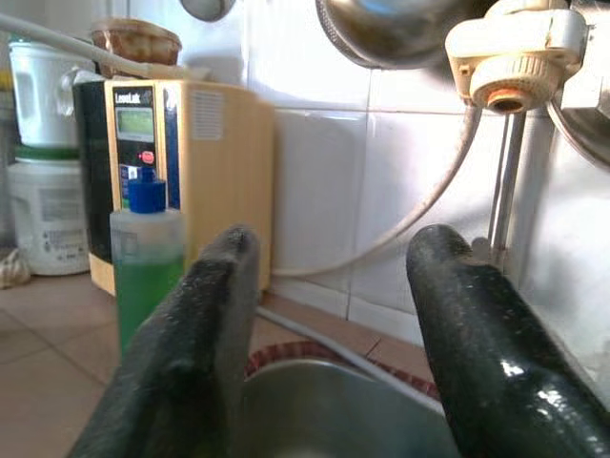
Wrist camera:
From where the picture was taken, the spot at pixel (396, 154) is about 44.3 centimeters away.
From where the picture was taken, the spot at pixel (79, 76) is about 47.5 centimeters away.
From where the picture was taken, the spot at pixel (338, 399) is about 42.5 centimeters away.
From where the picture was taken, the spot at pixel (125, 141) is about 42.5 centimeters away.
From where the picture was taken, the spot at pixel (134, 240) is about 31.4 centimeters away.
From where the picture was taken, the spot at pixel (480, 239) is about 34.4 centimeters away.
